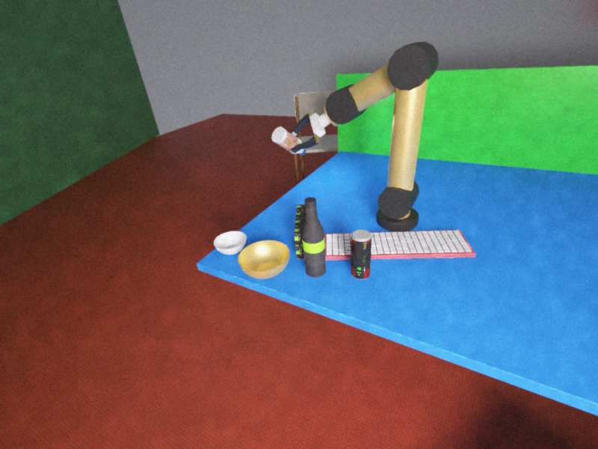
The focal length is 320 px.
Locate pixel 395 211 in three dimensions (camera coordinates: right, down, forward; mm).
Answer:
(315, -43, 1025)

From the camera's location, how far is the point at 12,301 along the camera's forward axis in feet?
6.62

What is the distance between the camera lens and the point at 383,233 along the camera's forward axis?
102.4 centimetres

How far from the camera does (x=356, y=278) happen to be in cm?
86.5

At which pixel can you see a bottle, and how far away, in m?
(286,140), 1.121 m

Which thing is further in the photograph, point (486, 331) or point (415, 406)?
point (415, 406)

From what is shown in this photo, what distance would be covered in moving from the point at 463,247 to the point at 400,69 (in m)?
0.53

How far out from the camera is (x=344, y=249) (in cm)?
97.1

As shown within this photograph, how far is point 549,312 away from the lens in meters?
0.72

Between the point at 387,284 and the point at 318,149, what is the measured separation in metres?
1.97

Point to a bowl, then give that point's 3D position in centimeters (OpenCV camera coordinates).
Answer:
(230,242), at (-23.2, 6.2, 106.9)

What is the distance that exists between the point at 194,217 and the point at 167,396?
1.66m

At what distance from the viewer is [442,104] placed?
1437 mm

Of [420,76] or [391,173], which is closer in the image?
[420,76]

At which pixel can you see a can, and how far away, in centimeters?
(361, 254), 81.9 centimeters

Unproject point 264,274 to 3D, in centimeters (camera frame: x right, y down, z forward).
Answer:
(-9.2, 13.5, 85.4)

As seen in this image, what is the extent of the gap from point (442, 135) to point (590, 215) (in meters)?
0.67

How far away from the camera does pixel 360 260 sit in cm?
83.0

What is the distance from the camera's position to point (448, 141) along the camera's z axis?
1.50 m

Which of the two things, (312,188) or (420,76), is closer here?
(420,76)
